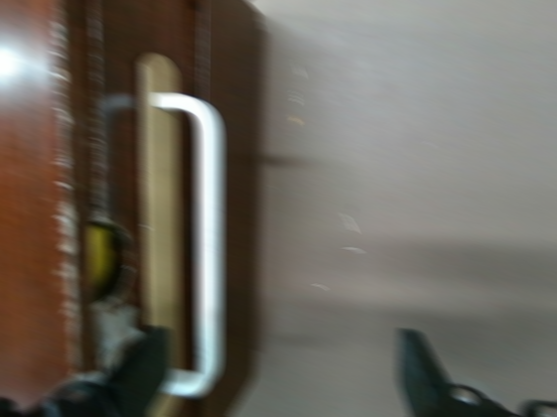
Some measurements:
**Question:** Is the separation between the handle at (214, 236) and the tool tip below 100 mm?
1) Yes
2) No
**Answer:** 1

